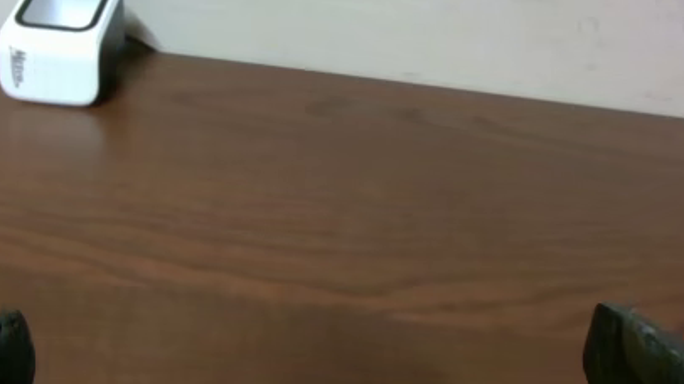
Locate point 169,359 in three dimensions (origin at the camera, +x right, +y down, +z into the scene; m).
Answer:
(-0.088, 0.085, 0.276)

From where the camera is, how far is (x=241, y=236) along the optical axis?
0.360m

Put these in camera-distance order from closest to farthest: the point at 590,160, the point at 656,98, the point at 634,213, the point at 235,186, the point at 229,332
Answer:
the point at 229,332 < the point at 235,186 < the point at 634,213 < the point at 590,160 < the point at 656,98

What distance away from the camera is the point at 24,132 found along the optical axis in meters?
0.420

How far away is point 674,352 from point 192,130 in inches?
16.80

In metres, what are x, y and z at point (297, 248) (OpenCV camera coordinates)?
(-0.030, 0.036, 0.359)

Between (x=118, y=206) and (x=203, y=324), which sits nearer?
(x=203, y=324)

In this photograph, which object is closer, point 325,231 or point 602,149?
point 325,231

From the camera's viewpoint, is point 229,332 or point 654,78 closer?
point 229,332

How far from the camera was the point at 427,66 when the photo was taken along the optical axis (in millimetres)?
595

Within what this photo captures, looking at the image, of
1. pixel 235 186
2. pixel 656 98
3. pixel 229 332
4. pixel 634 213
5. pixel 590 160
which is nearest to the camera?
pixel 229 332

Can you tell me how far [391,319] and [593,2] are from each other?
1.367 ft

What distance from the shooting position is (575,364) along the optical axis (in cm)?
31.9

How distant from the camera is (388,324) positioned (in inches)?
12.59

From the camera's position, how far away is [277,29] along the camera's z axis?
0.568 m

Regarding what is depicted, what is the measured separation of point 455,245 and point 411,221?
0.115ft

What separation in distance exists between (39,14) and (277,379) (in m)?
0.378

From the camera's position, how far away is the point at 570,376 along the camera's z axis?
1.024 feet

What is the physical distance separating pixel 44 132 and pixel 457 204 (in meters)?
0.335

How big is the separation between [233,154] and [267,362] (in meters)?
0.203

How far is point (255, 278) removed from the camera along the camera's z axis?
33.2 cm

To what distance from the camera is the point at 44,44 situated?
0.425 m

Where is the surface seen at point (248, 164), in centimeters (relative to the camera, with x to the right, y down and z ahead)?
(-7.5, -2.2, 43.0)
